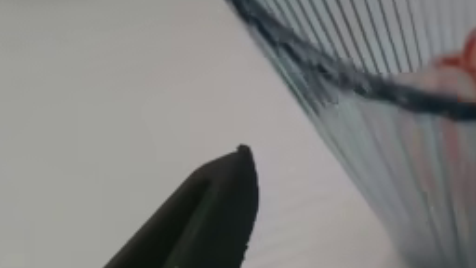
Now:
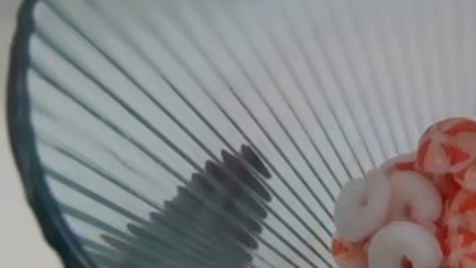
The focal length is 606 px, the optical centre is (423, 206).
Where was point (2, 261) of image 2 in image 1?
[71, 131]
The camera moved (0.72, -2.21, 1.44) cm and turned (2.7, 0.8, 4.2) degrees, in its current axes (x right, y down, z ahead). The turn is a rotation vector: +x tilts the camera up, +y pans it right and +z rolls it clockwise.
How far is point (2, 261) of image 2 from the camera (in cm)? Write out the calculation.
Match in image 1: (71, 131)
Lens distortion: too large to triangulate
Depth by eye ~ 17.1 cm
